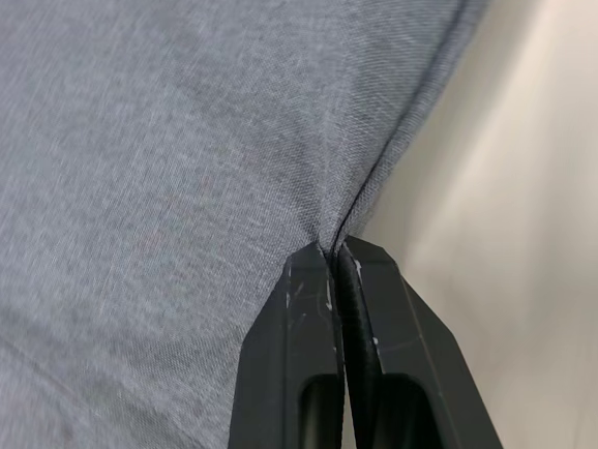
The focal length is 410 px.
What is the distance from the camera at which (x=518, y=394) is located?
0.346 feet

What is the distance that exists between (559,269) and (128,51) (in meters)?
0.134

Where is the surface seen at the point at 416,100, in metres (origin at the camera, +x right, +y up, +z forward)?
(0.028, 0.029, 0.097)

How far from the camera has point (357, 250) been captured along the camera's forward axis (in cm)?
8.1

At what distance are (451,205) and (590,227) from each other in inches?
1.37

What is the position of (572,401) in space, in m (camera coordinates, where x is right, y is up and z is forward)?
(0.068, -0.044, 0.101)

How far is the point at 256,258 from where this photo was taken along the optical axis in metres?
0.101

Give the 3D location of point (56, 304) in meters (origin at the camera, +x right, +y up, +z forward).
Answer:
(-0.069, -0.023, 0.115)

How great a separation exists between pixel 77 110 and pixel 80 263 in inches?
1.81

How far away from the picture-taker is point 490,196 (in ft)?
0.373

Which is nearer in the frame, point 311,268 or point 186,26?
point 311,268

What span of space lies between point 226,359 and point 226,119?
61 millimetres

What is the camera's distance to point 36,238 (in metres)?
0.120

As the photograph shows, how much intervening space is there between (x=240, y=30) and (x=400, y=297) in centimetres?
8.1

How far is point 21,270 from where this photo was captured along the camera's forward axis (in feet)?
0.394

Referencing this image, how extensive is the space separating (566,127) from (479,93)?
0.026 m

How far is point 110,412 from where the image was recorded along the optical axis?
106 millimetres

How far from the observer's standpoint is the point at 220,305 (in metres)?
0.102

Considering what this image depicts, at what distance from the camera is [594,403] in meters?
0.100

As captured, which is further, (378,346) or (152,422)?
(152,422)

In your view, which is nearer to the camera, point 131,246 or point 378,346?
point 378,346
